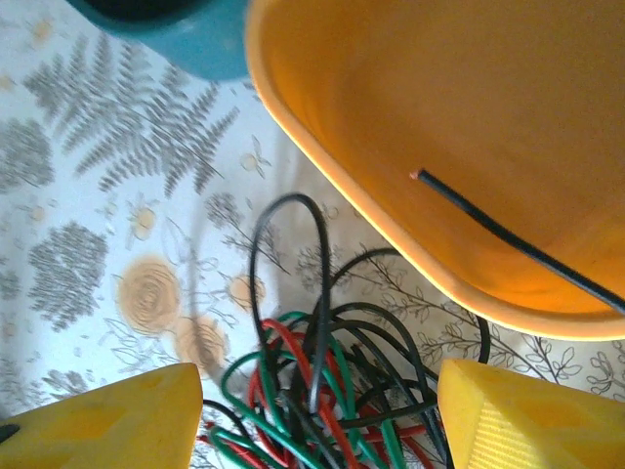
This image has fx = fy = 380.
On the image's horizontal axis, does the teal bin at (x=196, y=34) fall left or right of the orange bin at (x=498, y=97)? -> Left
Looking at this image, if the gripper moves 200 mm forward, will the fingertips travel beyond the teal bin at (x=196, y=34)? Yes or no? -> Yes
